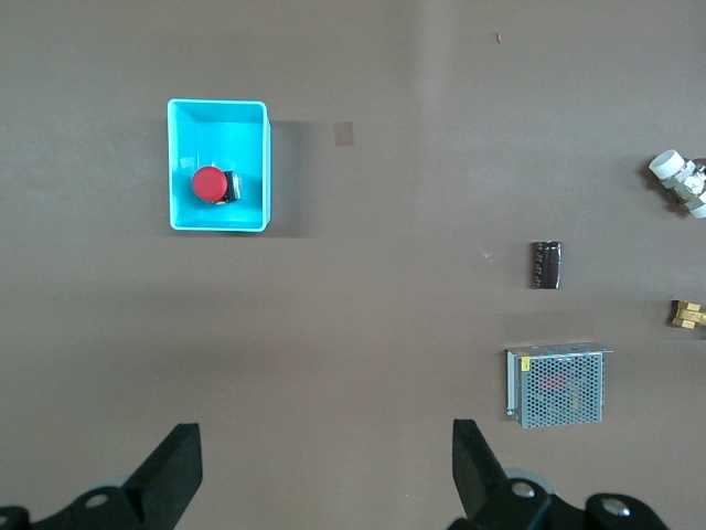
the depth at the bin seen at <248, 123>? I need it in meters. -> 0.538m
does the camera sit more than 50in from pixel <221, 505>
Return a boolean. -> False
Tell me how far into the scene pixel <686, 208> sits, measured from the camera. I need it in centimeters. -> 57.0cm
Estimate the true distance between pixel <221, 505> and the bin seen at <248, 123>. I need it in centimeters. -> 52.5cm
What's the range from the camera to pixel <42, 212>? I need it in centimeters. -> 54.4cm
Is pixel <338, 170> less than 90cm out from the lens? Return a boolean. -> True
